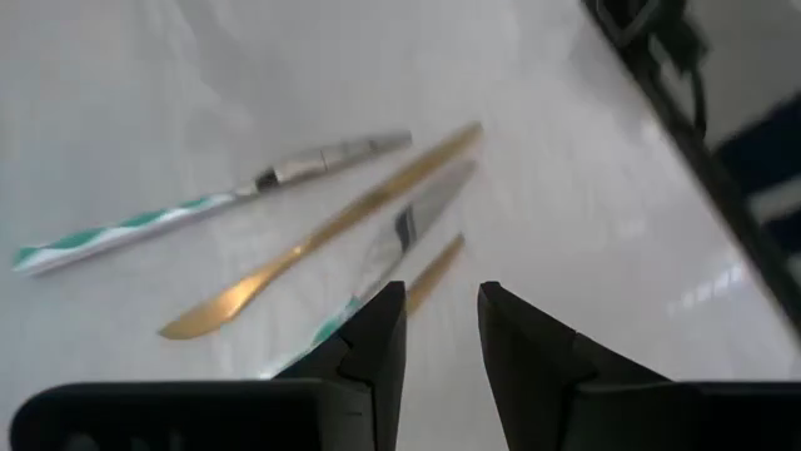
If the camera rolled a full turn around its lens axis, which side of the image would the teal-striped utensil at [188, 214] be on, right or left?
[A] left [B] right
[A] left
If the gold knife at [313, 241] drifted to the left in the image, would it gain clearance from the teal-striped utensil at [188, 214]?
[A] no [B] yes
[A] no
